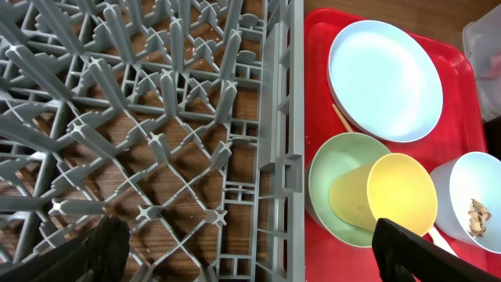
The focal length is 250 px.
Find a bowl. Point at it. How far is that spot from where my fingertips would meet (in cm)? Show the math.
Where the fingertips would meet: at (248, 231), depth ≈ 9.5 cm
Bowl: at (383, 79), depth ≈ 36.8 cm
Ahead = object depth - fingertip depth = 36.8 - 9.5 = 27.3 cm
Right of the fingertips ≈ 19.5 cm
Down from the fingertips ≈ -12.5 cm
Total distance = sqrt(ahead^2 + right^2 + down^2) = sqrt(27.3^2 + 19.5^2 + (-12.5)^2) = 35.8 cm
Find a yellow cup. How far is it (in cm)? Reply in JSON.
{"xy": [385, 189], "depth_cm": 26.6}
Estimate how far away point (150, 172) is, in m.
0.25
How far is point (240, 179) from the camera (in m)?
0.28
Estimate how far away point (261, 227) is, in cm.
27.2
